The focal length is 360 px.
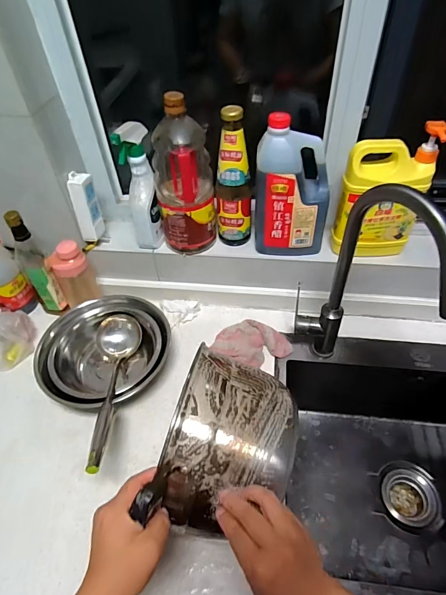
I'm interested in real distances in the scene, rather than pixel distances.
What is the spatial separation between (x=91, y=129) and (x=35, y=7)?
0.621ft

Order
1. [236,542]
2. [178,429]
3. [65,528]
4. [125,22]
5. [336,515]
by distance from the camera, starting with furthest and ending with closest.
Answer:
[125,22]
[336,515]
[65,528]
[178,429]
[236,542]

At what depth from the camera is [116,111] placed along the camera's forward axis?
6.791ft

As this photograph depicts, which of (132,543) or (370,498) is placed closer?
(132,543)

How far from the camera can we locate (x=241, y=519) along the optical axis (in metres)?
0.359

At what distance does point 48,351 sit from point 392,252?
2.314ft

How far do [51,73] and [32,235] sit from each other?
304mm

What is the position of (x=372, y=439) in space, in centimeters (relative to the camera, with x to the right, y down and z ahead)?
(34.4, 32.7, 83.5)

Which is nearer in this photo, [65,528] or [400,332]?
[65,528]

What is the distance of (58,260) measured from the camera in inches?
28.09

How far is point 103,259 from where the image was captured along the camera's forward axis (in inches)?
37.06

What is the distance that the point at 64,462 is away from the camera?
0.605 m

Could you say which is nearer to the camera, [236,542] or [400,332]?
[236,542]

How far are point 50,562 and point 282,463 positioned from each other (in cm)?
37.6

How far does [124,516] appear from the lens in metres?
0.343

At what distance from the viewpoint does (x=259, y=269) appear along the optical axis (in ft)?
2.673

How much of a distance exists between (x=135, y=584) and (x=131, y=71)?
7.614 feet

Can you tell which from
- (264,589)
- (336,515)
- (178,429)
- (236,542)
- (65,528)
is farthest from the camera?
(336,515)

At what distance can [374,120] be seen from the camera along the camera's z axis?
69.7 centimetres

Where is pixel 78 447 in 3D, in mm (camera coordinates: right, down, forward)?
(-245, 255, 622)

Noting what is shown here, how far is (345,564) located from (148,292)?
26.57 inches

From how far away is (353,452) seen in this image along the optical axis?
820 millimetres

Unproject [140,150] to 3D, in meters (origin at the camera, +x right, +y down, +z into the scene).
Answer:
(-0.150, -0.268, 0.666)
